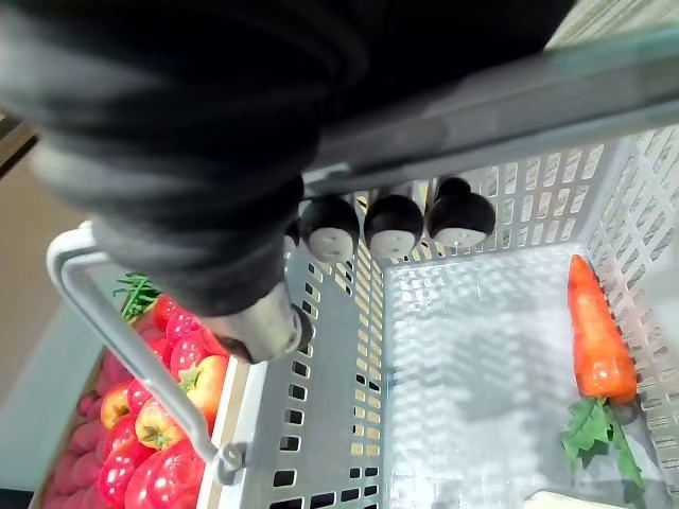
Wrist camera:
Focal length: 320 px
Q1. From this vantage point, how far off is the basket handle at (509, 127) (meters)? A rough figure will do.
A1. Maybe 0.07 m.

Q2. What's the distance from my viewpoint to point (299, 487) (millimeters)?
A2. That's 185 mm.

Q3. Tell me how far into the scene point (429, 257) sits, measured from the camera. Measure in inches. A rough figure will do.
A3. 15 in or so.

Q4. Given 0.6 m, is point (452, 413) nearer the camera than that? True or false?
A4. True

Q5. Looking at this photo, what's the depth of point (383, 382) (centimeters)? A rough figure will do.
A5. Around 33 cm.

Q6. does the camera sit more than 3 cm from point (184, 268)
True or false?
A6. True

